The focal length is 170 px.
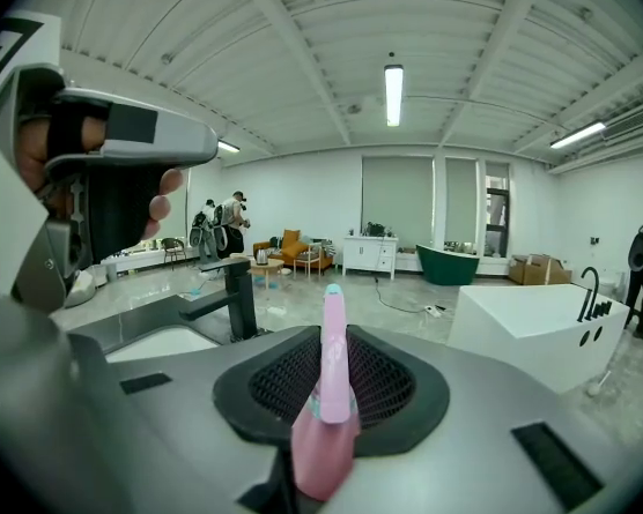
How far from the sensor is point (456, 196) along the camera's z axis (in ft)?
9.850

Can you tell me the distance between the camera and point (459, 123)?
6.457 ft

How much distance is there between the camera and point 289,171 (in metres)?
3.996

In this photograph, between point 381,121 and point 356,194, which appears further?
point 356,194

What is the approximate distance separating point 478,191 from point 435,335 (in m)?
3.415

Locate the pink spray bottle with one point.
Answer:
(325,392)

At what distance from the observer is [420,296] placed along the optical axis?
242.9 cm

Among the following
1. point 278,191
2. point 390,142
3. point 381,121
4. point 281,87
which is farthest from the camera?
point 278,191

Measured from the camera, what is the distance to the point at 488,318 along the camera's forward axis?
2.376 ft

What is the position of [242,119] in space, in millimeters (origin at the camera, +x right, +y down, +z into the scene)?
(-1491, -2457, 2498)

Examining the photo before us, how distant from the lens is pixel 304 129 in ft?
9.850

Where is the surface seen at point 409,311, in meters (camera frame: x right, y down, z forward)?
(1.106, 0.706, 2.021)

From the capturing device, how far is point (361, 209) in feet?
12.057

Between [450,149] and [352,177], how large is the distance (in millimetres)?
2288

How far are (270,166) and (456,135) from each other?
14.366ft

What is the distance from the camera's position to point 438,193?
305.5 centimetres

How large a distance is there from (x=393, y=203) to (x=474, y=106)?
2357mm

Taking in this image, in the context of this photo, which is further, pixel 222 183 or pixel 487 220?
pixel 222 183
